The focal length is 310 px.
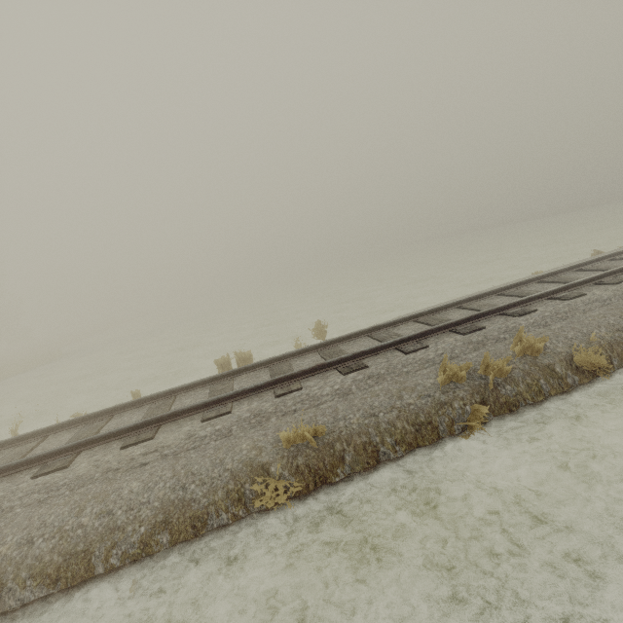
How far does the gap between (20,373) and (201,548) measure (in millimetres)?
29460

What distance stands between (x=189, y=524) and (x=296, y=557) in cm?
148

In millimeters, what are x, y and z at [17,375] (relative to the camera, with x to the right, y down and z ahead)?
(-22555, 4884, 23859)

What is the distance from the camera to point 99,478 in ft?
16.4

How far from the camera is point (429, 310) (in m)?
8.73

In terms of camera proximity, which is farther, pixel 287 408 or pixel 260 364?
pixel 260 364

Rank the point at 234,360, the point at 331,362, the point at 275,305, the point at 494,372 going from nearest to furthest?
the point at 494,372, the point at 331,362, the point at 234,360, the point at 275,305

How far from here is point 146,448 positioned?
17.6ft

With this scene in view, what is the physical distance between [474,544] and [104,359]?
24678 mm

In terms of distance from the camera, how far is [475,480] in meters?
4.50

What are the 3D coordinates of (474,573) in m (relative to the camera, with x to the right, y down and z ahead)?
(1.78, 2.86, 3.40)

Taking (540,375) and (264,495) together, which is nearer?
(264,495)

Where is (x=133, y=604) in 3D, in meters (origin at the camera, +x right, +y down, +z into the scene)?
(-2.15, 3.54, 3.77)

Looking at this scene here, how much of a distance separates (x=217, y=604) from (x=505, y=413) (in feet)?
15.7

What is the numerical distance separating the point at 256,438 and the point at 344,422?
144cm

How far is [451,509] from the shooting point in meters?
4.21

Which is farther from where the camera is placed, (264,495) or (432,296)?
(432,296)

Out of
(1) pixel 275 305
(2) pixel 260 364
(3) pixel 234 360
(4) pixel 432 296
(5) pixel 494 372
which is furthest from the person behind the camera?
(1) pixel 275 305

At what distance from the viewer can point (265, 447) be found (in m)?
4.78

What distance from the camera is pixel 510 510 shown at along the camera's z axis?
4004 millimetres

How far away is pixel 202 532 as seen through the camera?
413 centimetres

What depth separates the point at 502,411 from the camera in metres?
5.00

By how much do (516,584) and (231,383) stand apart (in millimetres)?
5875
